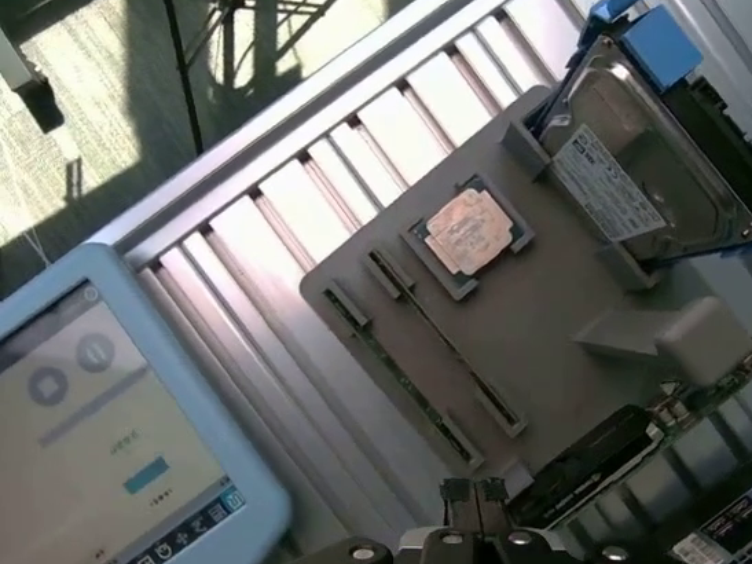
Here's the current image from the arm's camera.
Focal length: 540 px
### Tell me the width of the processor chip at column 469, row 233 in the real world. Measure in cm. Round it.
Around 5 cm across.

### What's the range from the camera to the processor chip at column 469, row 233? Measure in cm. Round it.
33 cm, roughly.

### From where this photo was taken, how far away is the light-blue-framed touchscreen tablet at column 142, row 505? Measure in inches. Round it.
Looks like 12 in.

